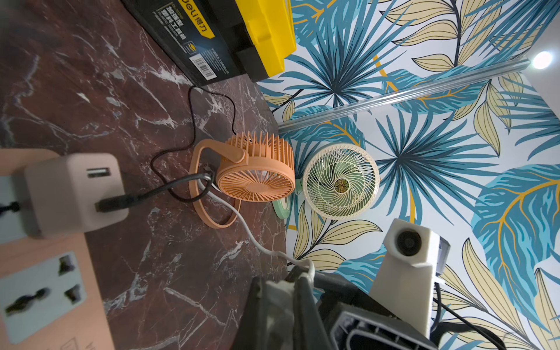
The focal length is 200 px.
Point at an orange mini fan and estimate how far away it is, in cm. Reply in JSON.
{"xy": [255, 176], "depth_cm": 30.3}
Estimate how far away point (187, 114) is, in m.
0.31
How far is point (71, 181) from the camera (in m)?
0.10
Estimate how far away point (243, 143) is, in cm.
29.5
